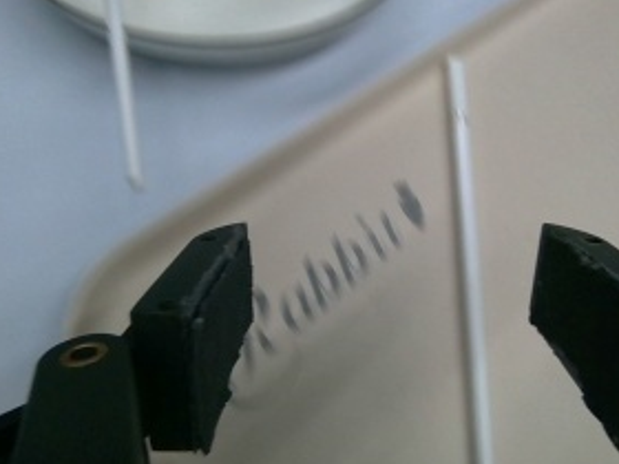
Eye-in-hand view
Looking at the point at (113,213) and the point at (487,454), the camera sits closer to the point at (487,454).
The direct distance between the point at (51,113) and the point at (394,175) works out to 14.1 centimeters.
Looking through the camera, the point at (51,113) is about 20.3 centimeters away.
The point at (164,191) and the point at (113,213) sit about 2.0 centimeters from each other.
